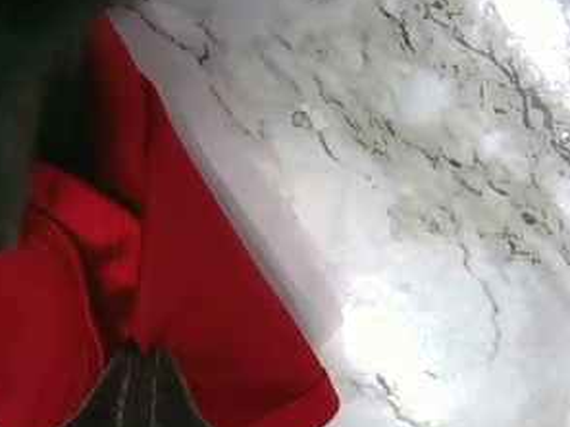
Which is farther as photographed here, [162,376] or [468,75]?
[468,75]

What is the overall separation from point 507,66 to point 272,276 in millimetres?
65

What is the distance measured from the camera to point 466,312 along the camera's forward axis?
0.17 meters

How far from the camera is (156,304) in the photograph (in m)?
0.14

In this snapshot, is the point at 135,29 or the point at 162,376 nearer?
the point at 162,376

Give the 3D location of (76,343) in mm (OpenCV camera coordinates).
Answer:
(-46, 28, 160)

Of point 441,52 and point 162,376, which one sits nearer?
point 162,376

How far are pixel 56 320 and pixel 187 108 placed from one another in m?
0.05

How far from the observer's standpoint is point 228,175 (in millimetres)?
168

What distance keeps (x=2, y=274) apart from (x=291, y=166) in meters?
0.07

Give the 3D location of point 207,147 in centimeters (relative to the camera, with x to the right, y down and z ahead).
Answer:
(-1.7, -1.4, 16.6)

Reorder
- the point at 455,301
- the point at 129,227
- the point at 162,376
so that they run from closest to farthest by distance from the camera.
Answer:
the point at 162,376 < the point at 129,227 < the point at 455,301

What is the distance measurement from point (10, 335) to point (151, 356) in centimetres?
4.8

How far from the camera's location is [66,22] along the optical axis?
85 mm

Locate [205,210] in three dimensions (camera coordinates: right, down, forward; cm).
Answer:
(-1.6, -0.1, 15.4)

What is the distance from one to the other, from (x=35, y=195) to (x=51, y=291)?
2.3 cm

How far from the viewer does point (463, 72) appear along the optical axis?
0.514 ft

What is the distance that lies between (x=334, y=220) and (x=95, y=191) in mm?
52

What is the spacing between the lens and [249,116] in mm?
163

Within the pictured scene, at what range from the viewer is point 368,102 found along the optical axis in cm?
16.0

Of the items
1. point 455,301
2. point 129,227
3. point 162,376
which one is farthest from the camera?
point 455,301

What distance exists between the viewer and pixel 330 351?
0.18 meters

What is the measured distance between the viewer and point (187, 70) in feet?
0.53
